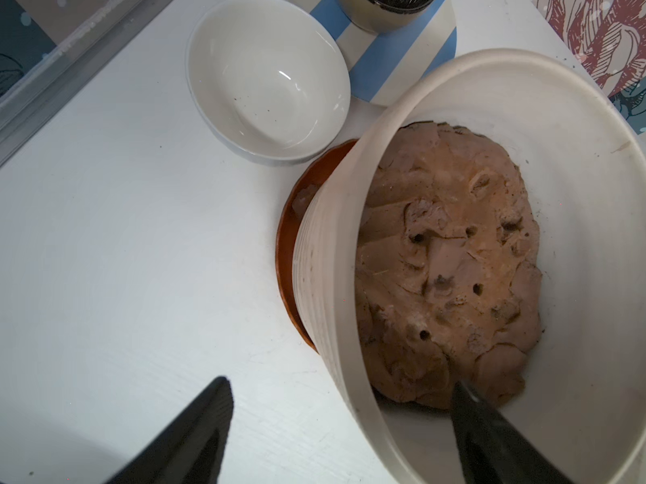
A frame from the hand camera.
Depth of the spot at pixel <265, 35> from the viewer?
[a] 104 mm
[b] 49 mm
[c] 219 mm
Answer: [c] 219 mm
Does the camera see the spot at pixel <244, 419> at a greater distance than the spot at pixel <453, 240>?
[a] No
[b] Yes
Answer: [b] Yes
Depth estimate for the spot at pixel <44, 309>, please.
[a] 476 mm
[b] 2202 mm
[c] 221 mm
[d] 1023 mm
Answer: [c] 221 mm
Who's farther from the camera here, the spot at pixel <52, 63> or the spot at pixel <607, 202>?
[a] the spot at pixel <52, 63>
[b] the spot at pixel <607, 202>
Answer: [a] the spot at pixel <52, 63>
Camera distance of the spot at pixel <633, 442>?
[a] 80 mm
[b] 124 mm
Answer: [b] 124 mm
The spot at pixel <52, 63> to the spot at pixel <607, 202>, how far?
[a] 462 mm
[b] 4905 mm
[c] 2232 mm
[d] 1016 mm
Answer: [a] 462 mm
